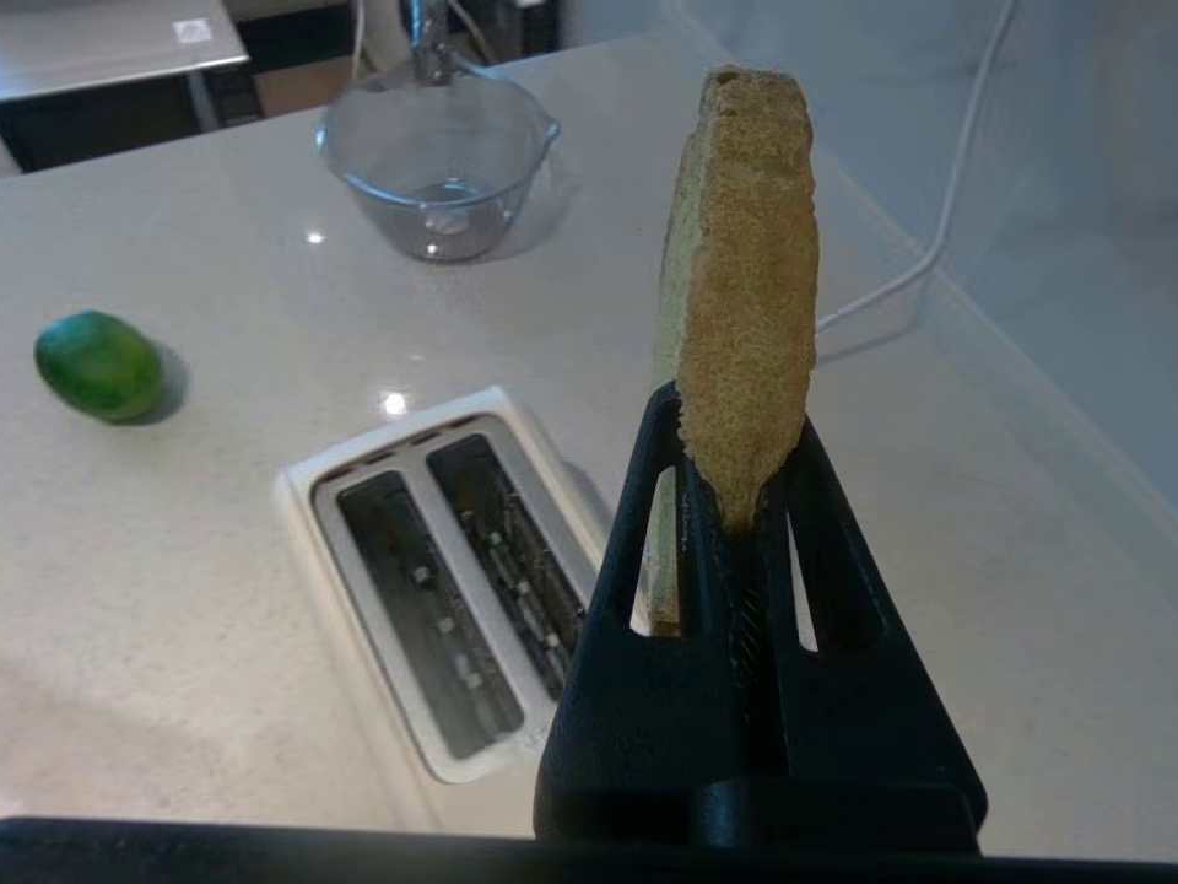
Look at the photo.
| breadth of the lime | 8 centimetres. |
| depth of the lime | 49 centimetres. |
